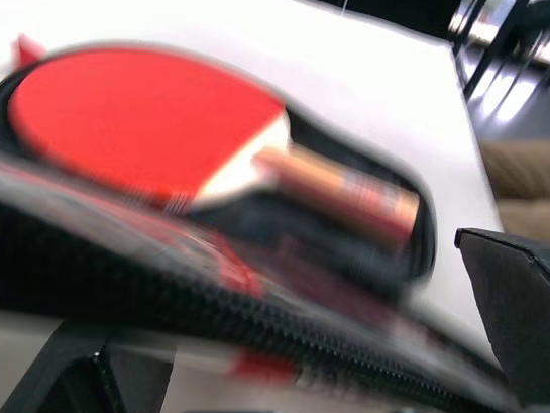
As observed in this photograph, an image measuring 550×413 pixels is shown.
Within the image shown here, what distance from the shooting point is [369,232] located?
8.27 inches

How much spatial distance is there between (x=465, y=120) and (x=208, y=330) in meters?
0.390

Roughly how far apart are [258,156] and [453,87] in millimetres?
334

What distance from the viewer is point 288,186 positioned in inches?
8.57

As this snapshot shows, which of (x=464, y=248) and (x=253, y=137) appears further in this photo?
(x=253, y=137)

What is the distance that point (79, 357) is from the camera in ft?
0.206

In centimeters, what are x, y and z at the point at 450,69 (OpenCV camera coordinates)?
(22.7, -17.7, 50.0)

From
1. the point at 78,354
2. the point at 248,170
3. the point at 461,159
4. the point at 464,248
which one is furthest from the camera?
the point at 461,159

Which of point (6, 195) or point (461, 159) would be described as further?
point (461, 159)

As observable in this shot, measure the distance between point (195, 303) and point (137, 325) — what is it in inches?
0.41

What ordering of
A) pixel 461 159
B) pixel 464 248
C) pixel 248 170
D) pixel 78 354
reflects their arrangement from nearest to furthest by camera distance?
pixel 78 354
pixel 464 248
pixel 248 170
pixel 461 159

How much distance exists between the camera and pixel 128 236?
0.260ft

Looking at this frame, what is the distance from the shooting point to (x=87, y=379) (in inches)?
2.51

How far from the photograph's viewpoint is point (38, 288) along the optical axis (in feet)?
0.205

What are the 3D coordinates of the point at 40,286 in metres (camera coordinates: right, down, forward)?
(-0.037, 0.013, 0.062)

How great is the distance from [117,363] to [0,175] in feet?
0.136

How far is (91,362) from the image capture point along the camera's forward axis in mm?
63

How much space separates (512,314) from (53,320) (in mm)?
86

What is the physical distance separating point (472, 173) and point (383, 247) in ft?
0.503

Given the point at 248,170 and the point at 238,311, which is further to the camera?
the point at 248,170

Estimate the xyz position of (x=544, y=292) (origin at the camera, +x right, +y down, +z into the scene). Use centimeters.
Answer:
(4.8, 1.5, 6.8)

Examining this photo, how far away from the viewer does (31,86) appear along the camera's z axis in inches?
8.40

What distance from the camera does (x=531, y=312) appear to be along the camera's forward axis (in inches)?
2.84
